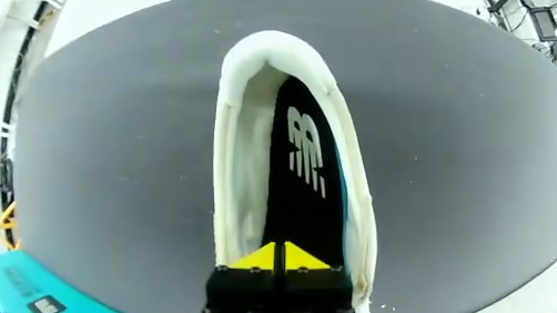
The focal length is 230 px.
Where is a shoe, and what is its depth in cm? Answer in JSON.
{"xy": [295, 121], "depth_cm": 14.7}
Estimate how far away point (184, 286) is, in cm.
20.4
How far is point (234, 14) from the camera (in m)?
0.21
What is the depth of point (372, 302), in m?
0.19
